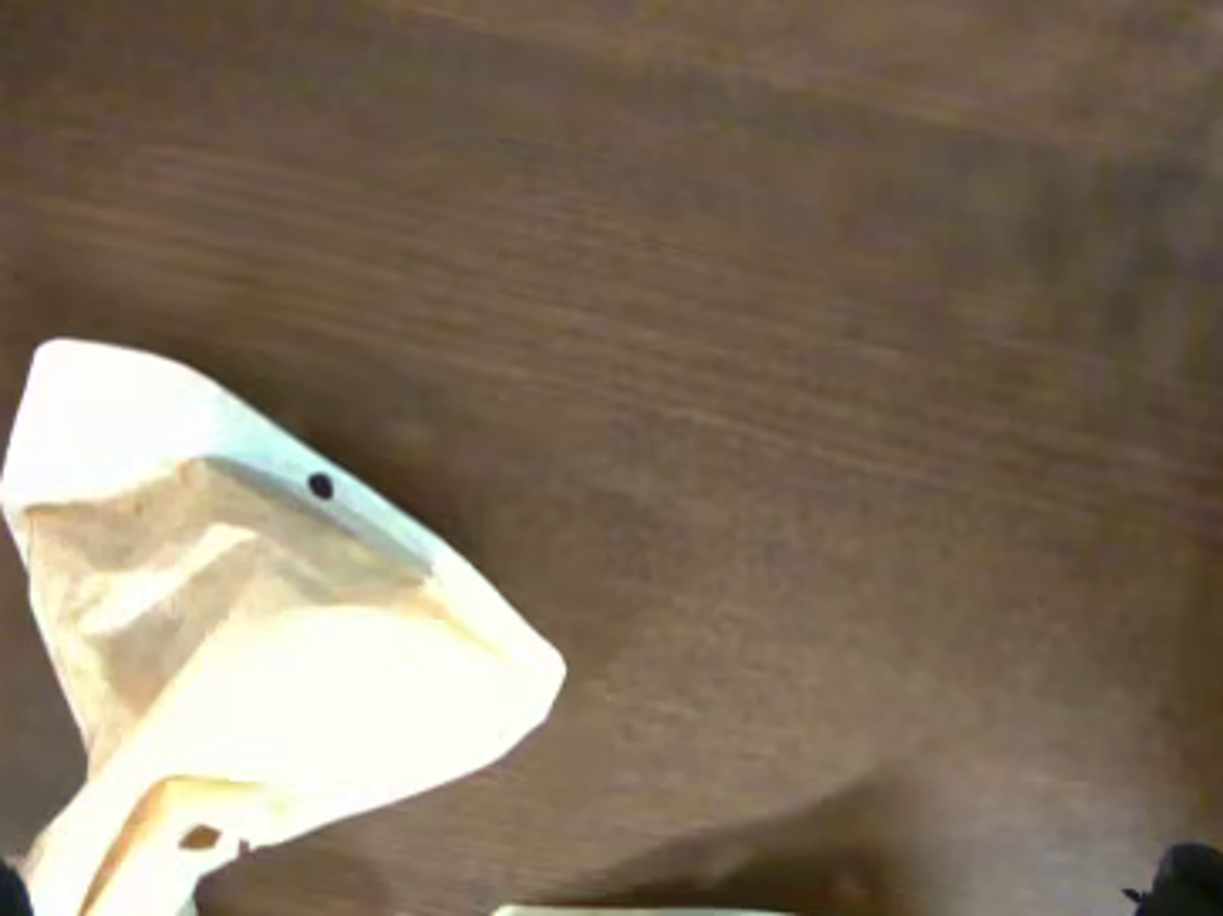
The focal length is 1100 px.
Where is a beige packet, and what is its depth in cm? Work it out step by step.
Position in the image: (304, 671)
Endpoints: (81, 735), (529, 730)
Apparent span = √((529 − 81)² + (735 − 730)²) = 448 px
Actual span ≈ 10.2 cm
Depth = focal length × actual span ÷ apparent span = 1100 × 10.2 ÷ 448 = 25.0 cm
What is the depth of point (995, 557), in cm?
29.9
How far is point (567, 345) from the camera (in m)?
0.306
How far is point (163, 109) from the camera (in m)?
0.316
